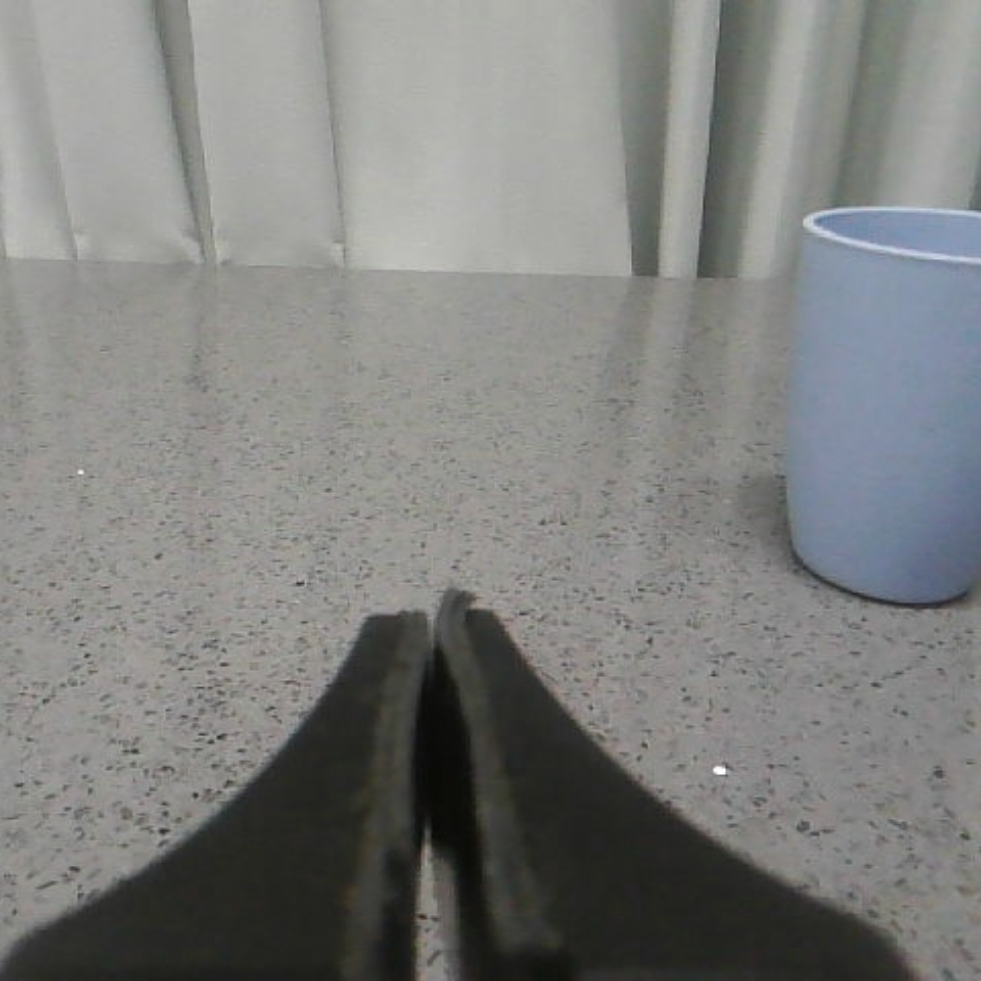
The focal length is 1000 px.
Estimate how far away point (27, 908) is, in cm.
19.2
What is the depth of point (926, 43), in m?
0.641
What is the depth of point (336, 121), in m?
0.658
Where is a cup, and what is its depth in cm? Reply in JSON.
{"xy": [939, 317], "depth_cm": 25.3}
